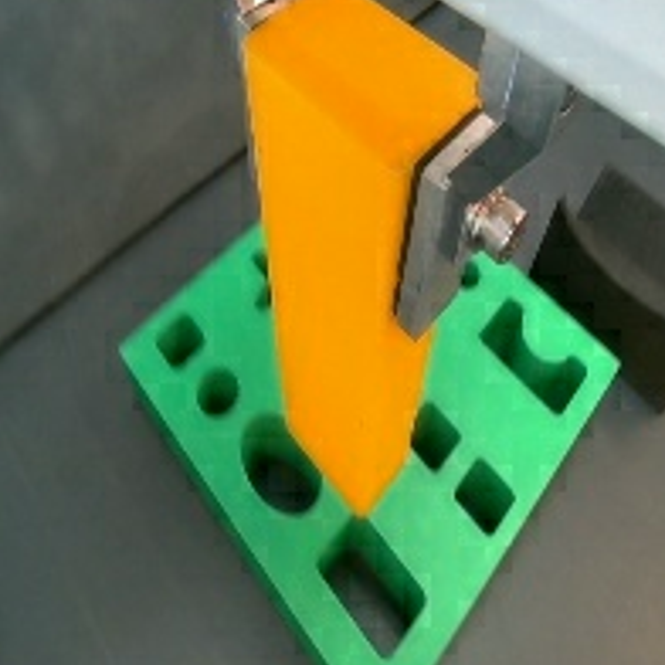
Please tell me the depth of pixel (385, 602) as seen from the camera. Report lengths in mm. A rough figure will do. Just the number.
322
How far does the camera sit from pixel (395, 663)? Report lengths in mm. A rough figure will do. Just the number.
264
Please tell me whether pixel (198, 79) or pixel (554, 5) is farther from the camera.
pixel (198, 79)
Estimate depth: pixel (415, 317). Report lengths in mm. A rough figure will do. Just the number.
134
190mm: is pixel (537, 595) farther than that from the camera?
Yes
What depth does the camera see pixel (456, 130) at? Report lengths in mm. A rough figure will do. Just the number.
115
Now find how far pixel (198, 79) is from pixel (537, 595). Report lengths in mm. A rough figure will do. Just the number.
393
